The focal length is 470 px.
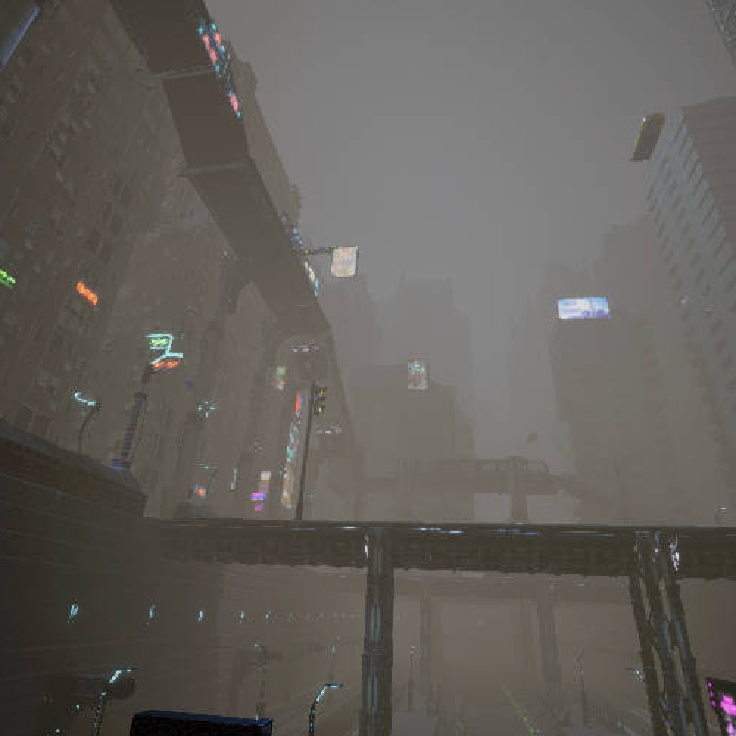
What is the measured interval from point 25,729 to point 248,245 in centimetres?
3690

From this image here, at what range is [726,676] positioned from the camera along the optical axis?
3820 centimetres

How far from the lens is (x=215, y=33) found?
32.0 metres

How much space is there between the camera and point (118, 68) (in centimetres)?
4062

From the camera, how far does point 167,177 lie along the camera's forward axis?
2313 inches

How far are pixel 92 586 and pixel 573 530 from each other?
77.6ft

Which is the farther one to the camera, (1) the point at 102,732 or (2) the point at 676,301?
(2) the point at 676,301

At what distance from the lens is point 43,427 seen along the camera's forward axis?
31375 mm

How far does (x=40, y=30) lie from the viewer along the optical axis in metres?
35.1

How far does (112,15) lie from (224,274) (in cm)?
2226

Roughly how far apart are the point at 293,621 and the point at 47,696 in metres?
32.0

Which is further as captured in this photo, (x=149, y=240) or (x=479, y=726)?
(x=149, y=240)

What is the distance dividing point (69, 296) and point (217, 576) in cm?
2260

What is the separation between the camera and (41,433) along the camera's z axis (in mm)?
31234

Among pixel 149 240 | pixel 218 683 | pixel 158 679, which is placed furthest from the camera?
pixel 149 240

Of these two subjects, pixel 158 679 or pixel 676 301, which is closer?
pixel 158 679

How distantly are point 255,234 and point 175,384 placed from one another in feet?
53.6

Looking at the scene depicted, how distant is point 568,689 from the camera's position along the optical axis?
60.3 m

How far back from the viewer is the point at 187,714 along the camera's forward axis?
787 centimetres

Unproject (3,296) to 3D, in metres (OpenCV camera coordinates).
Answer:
(-22.24, -4.28, 29.19)

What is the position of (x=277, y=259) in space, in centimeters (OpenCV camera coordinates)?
(-875, -1035, 4613)

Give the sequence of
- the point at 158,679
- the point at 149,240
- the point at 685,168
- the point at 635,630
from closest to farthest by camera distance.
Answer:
1. the point at 158,679
2. the point at 149,240
3. the point at 635,630
4. the point at 685,168

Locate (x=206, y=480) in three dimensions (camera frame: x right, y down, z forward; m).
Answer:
(-19.02, 13.41, 55.25)
